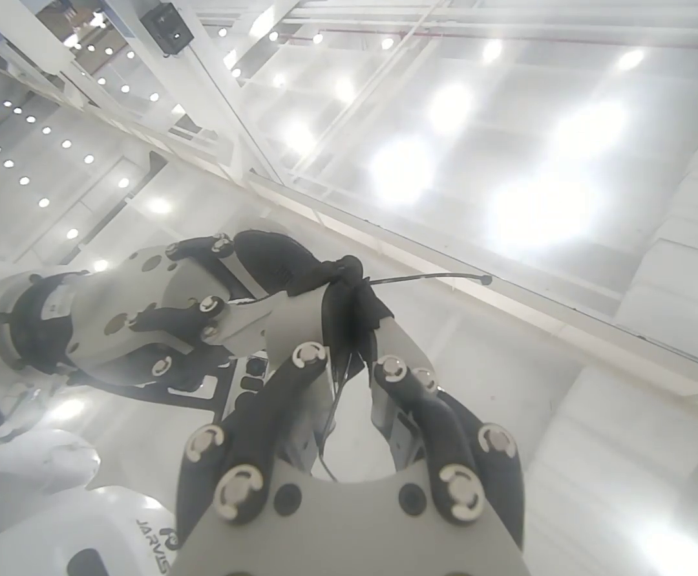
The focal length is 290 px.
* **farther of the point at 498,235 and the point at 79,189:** The point at 79,189.
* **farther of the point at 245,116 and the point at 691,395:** The point at 245,116.
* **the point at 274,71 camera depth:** 5.82 m.
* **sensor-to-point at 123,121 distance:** 5.79 m.
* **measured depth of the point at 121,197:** 5.71 m.
